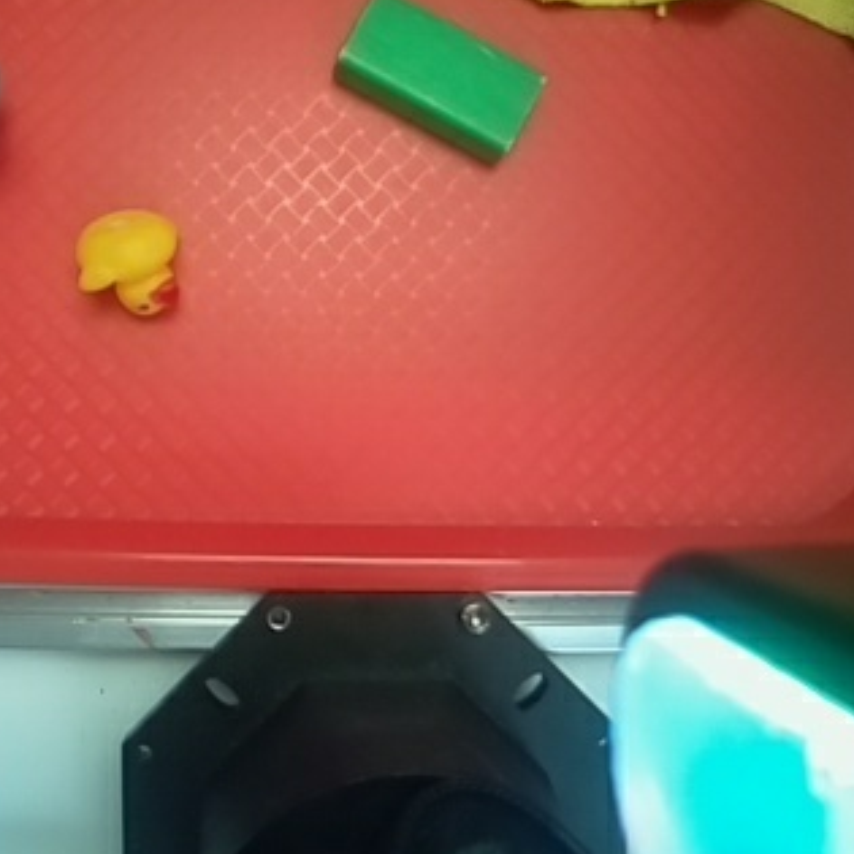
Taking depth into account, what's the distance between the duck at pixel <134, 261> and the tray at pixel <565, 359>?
approx. 13.8 centimeters
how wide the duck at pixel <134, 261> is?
approx. 2.8 centimeters
